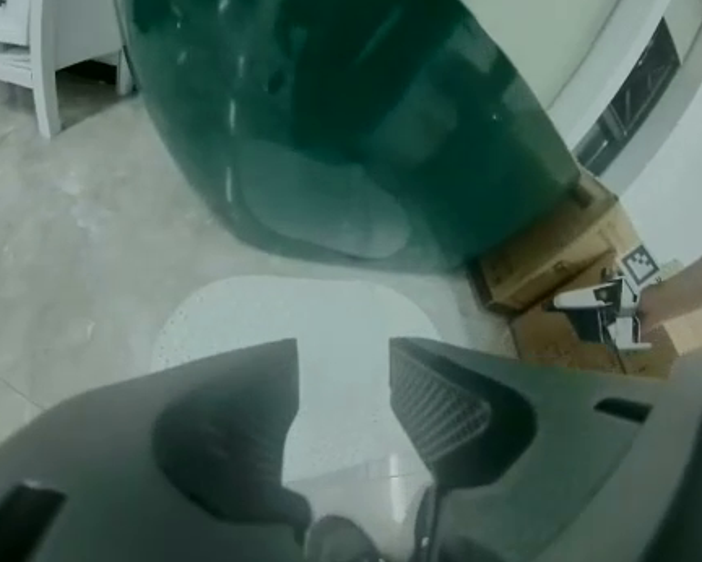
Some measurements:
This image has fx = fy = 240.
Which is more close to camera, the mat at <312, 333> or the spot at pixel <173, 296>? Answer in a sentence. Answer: Pretty sure it's the spot at pixel <173, 296>.
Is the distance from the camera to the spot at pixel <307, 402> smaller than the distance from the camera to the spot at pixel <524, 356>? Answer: yes
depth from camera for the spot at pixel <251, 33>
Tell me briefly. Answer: Somewhere near 15.3 cm.
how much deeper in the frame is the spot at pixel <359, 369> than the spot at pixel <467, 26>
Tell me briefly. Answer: Close to 34.6 cm.
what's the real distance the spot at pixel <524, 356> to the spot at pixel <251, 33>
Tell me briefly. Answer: Somewhere around 111.5 cm.
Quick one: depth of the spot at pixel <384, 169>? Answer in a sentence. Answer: It's about 33.4 cm away.
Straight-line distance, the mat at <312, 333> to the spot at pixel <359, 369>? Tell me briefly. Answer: roughly 11.8 cm
